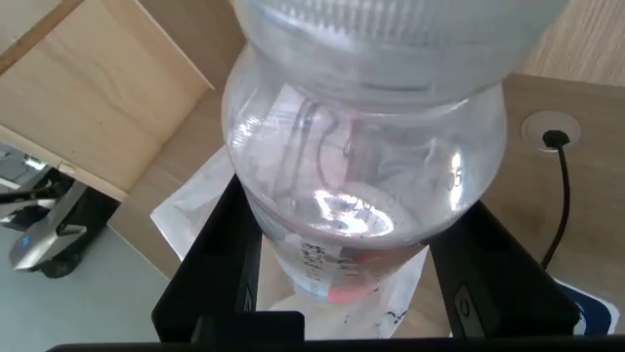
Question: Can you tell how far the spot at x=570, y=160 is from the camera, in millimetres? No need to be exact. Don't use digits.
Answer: Three hundred sixty-one millimetres.

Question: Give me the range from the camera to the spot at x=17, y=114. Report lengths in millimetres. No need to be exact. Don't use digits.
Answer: Four hundred sixty-seven millimetres.

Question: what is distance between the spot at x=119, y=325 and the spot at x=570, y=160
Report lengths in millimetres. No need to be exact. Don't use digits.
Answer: One thousand six hundred twenty-three millimetres.

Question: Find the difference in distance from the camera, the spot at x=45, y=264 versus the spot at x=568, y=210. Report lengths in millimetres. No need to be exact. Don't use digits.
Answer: One thousand one hundred eighty-two millimetres.

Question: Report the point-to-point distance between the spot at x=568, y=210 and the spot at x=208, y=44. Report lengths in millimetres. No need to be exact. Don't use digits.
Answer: Six hundred twelve millimetres.

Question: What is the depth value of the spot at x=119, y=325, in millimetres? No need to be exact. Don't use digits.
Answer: One thousand three hundred fifty-three millimetres.

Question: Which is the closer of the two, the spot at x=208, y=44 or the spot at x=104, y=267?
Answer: The spot at x=208, y=44.

